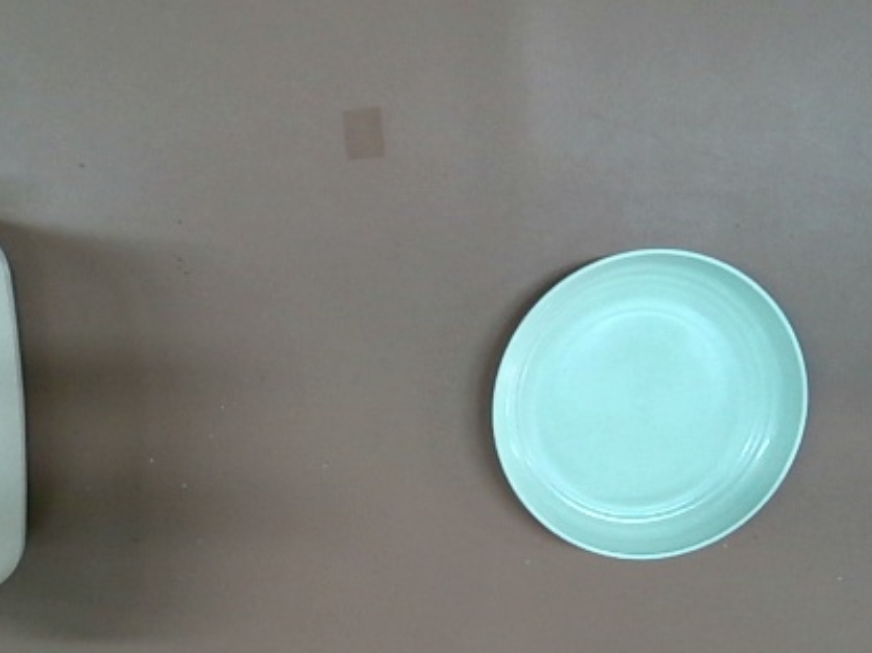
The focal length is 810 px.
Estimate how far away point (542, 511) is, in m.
0.522
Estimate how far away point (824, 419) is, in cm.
53.3
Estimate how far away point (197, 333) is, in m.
0.521
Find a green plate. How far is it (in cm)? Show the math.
Location: (651, 381)
Edge pixels: (494, 403), (806, 403)
Size in pixels = 806 - 494 = 312 px
Real size: about 19.7 cm
Distance = focal length * real size / size in pixels = 810 * 19.7 / 312 = 51.1 cm
